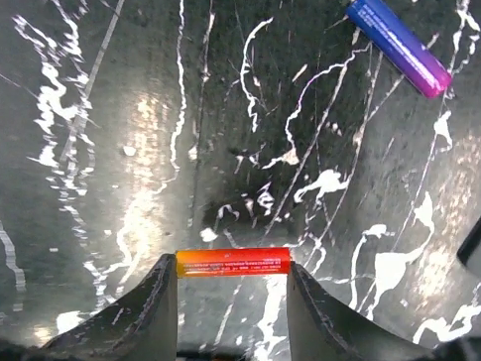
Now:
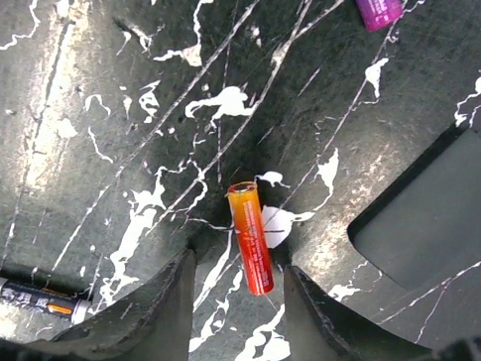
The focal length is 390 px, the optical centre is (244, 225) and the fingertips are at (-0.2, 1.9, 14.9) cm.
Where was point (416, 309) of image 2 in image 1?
out of view
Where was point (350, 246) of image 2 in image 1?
[464, 270]
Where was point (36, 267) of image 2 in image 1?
[204, 343]
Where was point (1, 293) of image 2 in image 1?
out of view
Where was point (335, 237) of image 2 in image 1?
[448, 265]
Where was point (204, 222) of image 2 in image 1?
[329, 280]
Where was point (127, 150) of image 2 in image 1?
[256, 238]
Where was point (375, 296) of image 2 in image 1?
out of view
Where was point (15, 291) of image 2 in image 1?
out of view
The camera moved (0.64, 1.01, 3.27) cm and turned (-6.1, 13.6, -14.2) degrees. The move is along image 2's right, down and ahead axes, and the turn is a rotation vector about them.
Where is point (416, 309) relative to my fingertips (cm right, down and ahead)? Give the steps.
Same point in image 1: out of view, so can't triangulate
Depth ≈ 16.6 cm
Right of the camera = (x - centre x) × depth / focal length = (416 - 244) × 16.6 / 390 = 7.3 cm
Down from the camera = (y - centre y) × depth / focal length = (309 - 225) × 16.6 / 390 = 3.6 cm
From the fingertips = (right, down, depth) - fingertips = (7.3, 3.6, 16.6) - (-0.2, 1.9, 14.9) = (7.5, 1.7, 1.7) cm
Would closing now pinch that exact spot? no
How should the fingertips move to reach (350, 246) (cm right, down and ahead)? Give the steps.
Same point in image 1: (464, 270)
Lens distortion: small
Without the rotation = (464, 270) rotated by (6.1, -13.6, 14.2) degrees = (343, 263)
Shift in y = 263 - 246 = 17 px
Pixels from centre = 263 - 225 = 38 px
Depth = (focal length × move down - pixels from centre × move ahead) / shift = (390 × 1.01 - 38 × 3.27) / 17 = (393.9 - 124.26) / 17 = 269.64 / 17 = 15.9 cm
Right of the camera = (x - centre x) × depth / focal length = (350 - 244) × 15.9 / 390 = 4.3 cm
Down from the camera = (y - centre y) × depth / focal length = (246 - 225) × 15.9 / 390 = 0.9 cm
From the fingertips = (right, down, depth) - fingertips = (4.3, 0.9, 15.9) - (-0.2, 1.9, 14.9) = (4.5, -1.0, 1.0) cm
Would closing now pinch that exact spot? maybe
